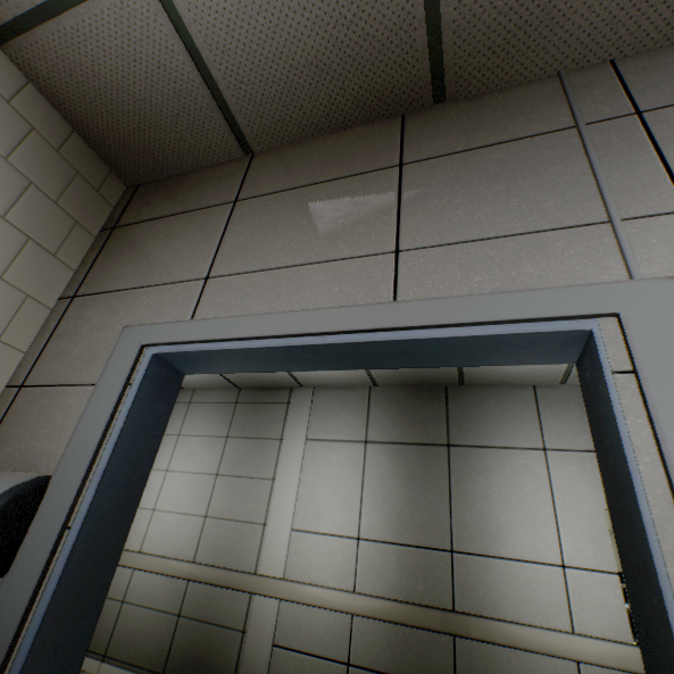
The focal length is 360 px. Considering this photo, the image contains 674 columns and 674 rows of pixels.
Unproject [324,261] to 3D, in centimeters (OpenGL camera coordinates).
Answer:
(-5, 29, -138)

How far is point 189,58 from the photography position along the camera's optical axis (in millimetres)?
1619

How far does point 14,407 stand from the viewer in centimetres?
151

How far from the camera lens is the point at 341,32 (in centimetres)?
148

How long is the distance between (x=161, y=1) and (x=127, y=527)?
6.69 ft

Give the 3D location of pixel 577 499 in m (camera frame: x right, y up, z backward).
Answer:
(2.22, -1.50, -3.38)

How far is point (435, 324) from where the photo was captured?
107cm

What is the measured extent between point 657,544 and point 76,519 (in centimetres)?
151

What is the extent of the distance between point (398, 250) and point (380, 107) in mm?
871

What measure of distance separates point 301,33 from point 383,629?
4.35 meters

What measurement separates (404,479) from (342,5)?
383 cm

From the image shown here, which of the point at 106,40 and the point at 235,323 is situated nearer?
the point at 235,323

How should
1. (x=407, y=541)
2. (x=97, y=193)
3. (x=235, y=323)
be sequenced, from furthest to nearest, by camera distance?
(x=407, y=541) → (x=97, y=193) → (x=235, y=323)

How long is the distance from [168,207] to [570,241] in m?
1.89

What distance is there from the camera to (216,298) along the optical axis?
4.81 ft

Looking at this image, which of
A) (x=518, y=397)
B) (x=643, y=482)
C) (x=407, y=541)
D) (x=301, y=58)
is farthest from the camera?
(x=518, y=397)

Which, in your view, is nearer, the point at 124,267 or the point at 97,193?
the point at 124,267

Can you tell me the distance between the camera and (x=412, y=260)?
125 cm

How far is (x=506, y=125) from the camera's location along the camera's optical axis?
1.46 m

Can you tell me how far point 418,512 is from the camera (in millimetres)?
3717

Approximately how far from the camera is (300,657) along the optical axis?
339 cm

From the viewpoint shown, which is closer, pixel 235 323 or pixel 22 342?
pixel 235 323

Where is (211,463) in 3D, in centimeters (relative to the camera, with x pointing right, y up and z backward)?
(-164, -165, -473)
